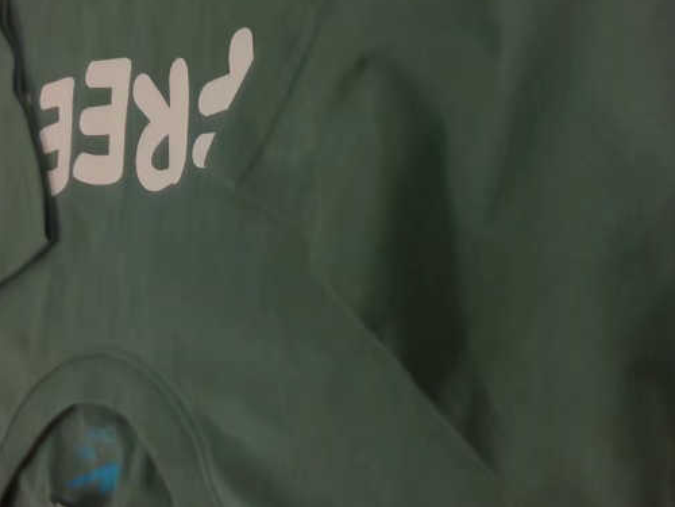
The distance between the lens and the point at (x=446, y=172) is 230 millimeters.
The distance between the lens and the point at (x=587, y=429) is 196 millimeters.
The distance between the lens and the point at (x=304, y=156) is 269 millimeters.
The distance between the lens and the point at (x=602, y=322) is 196 millimeters.
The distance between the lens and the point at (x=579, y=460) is 197 millimeters.
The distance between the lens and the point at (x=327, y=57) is 266 millimeters.
